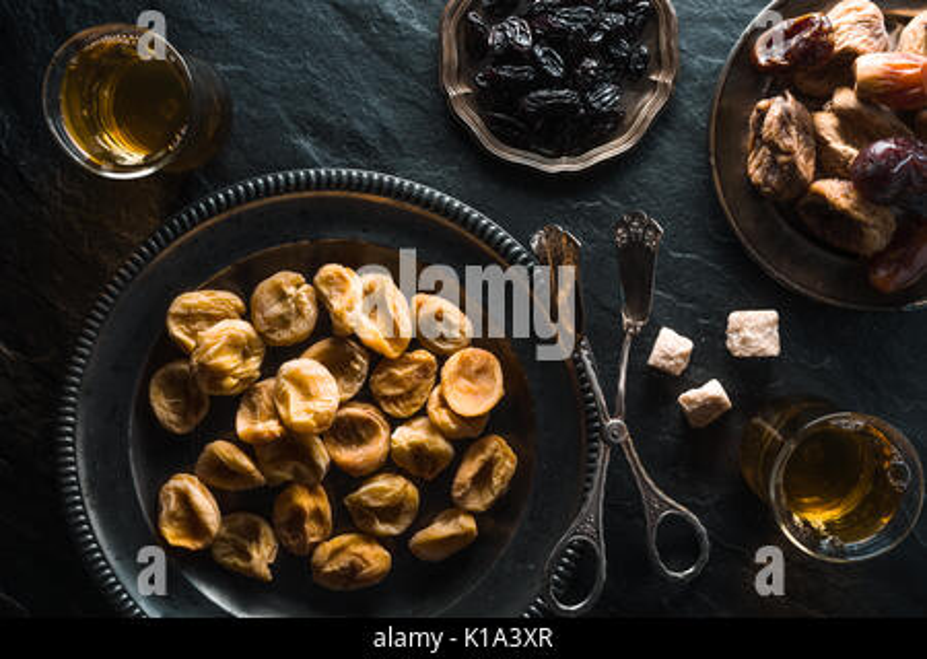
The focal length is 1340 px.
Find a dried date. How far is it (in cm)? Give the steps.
Position in the image: (796, 44)
Opposite edges: (752, 60), (833, 31)
Size in the image = √((833 − 752)² + (60 − 31)²) = 86 px
Actual size ≈ 4.4 cm
Distance from the camera = focal length × actual size / size in the image = 1340 × 4.4 / 86 = 68.6 cm
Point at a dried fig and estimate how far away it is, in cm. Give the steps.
Position in the image: (781, 149)
Opposite edges: (779, 97), (781, 200)
Size in the image = √((781 − 779)² + (200 − 97)²) = 103 px
Actual size ≈ 5.3 cm
Distance from the camera = focal length × actual size / size in the image = 1340 × 5.3 / 103 = 69.0 cm
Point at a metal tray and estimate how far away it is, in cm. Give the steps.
Position in the image: (244, 258)
Opposite edges: (71, 365), (590, 452)
Size in the image = √((590 − 71)² + (452 − 365)²) = 526 px
Actual size ≈ 27.4 cm
Distance from the camera = focal length × actual size / size in the image = 1340 × 27.4 / 526 = 69.8 cm
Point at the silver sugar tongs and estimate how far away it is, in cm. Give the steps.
Position in the image: (614, 427)
Opposite edges: (594, 604), (619, 221)
Size in the image = √((619 − 594)² + (604 − 221)²) = 384 px
Actual size ≈ 19.8 cm
Distance from the camera = focal length × actual size / size in the image = 1340 × 19.8 / 384 = 69.1 cm
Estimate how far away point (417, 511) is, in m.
0.700
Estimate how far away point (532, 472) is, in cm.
70.0
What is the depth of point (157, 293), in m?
0.695
